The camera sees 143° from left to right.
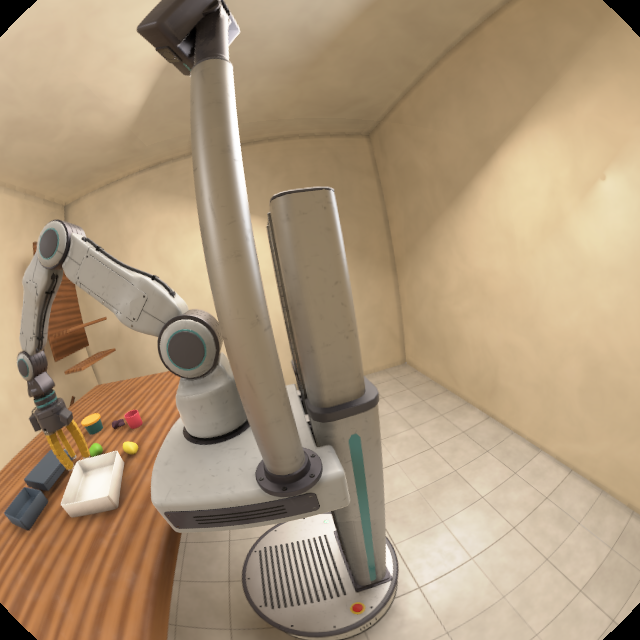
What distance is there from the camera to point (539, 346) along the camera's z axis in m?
1.045

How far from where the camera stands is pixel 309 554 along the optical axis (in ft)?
2.190

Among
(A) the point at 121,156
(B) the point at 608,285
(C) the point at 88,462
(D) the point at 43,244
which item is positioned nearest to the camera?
(D) the point at 43,244

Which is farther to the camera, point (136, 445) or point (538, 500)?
point (538, 500)

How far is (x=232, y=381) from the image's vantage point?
40.2cm

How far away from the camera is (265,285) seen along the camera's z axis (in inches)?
89.89

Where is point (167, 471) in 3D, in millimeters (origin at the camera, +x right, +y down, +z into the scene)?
(-234, 233, 299)

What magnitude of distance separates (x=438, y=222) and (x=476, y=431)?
1.525m

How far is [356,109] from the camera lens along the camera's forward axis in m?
1.688

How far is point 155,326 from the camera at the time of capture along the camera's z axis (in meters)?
0.353

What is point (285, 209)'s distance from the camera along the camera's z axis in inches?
11.59

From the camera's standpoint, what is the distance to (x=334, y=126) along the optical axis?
1975 millimetres

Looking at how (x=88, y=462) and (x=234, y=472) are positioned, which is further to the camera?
(x=88, y=462)

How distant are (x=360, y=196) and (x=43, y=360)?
2.594m

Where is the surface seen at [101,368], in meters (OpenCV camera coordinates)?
(-2.331, 0.517, 2.015)

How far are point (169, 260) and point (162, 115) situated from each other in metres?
1.285

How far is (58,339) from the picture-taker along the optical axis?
1.264 meters

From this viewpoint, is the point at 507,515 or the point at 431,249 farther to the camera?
the point at 431,249

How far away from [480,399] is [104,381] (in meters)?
3.559

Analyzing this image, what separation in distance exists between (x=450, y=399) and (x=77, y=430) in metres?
2.252

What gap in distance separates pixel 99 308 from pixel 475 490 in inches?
131.83

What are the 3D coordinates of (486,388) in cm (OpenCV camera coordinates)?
(118.9, 48.9, 152.8)

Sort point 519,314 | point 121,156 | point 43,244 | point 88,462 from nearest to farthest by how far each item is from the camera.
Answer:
point 43,244 < point 88,462 < point 519,314 < point 121,156
